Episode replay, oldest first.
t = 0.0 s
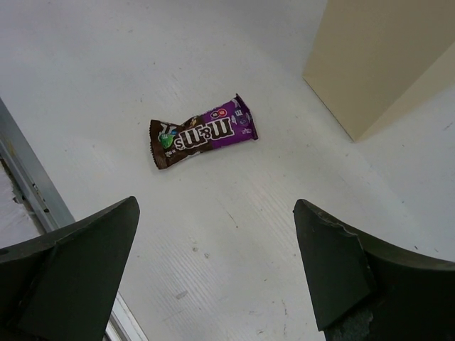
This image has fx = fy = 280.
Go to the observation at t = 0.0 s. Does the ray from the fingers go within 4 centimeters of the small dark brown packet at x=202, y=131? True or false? false
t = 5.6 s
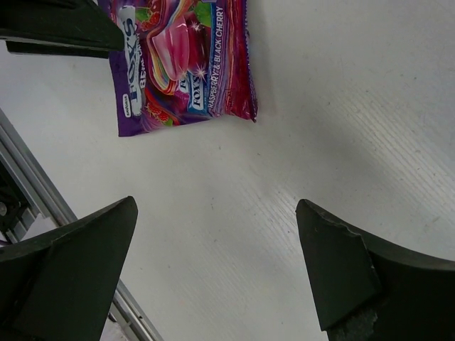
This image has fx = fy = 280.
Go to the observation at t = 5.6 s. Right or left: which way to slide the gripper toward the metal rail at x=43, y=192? left
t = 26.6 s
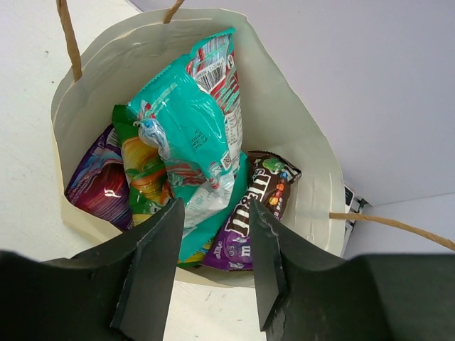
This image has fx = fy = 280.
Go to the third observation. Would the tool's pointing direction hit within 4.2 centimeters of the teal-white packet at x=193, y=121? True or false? true
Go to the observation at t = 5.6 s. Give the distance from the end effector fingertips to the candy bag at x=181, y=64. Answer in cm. 13.5 centimeters
